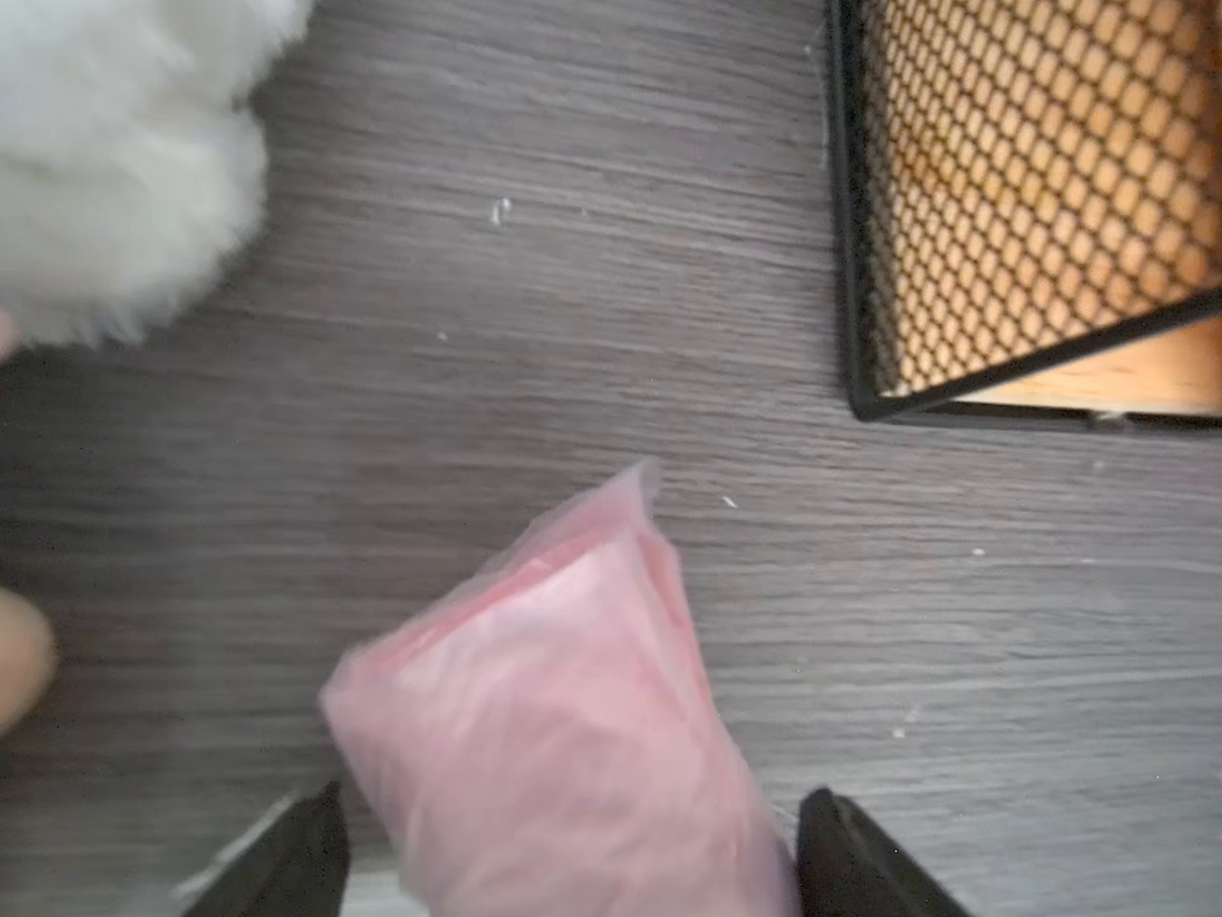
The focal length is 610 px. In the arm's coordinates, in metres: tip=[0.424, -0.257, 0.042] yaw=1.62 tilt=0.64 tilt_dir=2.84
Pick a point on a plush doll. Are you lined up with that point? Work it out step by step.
Plush doll: pixel (9, 120)
Going straight down, the gripper lands at: (532, 791)
Offset right in the image ≈ -0.068 m
Offset up in the image ≈ 0.083 m
Image right, in the arm's axes = (cos(yaw), sin(yaw)) = (cos(1.62), sin(1.62)) = (-0.049, 0.999)
Image up, in the arm's axes = (-sin(yaw), cos(yaw)) = (-0.999, -0.049)
Move = offset right · image right + offset up · image up = -0.068 · (-0.049, 0.999) + 0.083 · (-0.999, -0.049) = (-0.080, -0.072) m
New position = tip + move = (0.424, -0.257) + (-0.080, -0.072) = (0.344, -0.329) m
Length of the move = √((-0.080)² + (-0.072)²) = 0.108 m
Lined up (within 0.02 m)? 0.108 ≥ 0.02, so no
